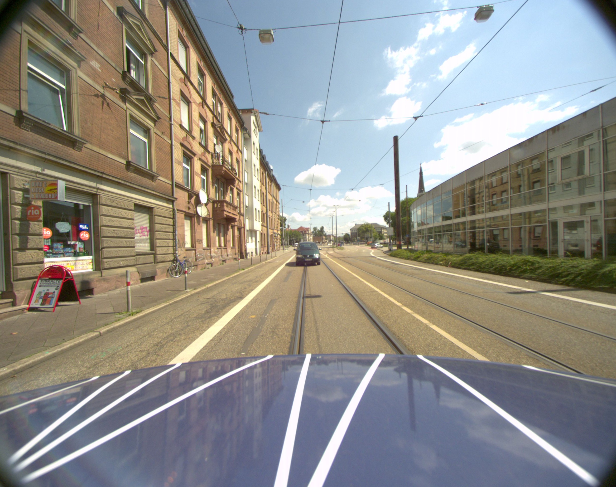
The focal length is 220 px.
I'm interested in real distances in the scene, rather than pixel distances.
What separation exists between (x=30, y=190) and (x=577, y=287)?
1478 centimetres

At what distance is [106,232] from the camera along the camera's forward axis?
24.4 ft

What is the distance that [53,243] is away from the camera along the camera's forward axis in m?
6.85

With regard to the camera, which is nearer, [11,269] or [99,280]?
[11,269]

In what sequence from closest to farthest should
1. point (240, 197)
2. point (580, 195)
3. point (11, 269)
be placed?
point (11, 269), point (580, 195), point (240, 197)

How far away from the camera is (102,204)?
7325 mm

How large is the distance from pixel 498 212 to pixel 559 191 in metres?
3.73

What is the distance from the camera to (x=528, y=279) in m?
7.67

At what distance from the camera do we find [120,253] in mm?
7947

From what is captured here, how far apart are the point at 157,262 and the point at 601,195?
65.1ft

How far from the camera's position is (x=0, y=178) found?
4979 millimetres

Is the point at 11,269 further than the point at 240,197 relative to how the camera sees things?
No

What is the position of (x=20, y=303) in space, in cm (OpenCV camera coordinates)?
(-689, 137, 516)

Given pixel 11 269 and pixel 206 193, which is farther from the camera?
pixel 206 193

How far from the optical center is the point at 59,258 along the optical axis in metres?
6.32

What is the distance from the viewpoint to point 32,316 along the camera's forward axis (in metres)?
5.34

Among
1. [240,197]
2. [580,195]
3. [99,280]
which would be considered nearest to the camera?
[99,280]

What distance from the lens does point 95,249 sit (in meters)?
7.16

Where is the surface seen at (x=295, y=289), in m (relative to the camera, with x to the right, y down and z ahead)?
(-0.52, 1.60, 7.99)

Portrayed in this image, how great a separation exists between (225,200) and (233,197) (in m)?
2.20

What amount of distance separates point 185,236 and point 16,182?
24.7ft

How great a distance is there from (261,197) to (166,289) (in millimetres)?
22691

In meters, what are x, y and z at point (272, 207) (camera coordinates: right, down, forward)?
(-7.26, -7.65, 43.02)
